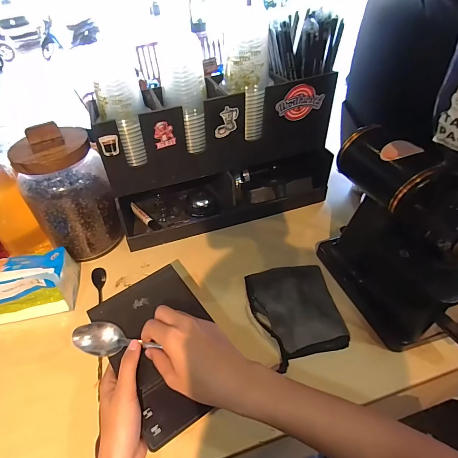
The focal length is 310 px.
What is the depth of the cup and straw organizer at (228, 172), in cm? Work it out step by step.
Edge pixels: (95, 141), (337, 83)
Actual size ≈ 46.2 cm
Size in the image = √((337 − 95)² + (141 − 83)²) = 249 px
Depth = focal length × actual size ÷ size in the image = 310 × 46.2 ÷ 249 = 57.5 cm
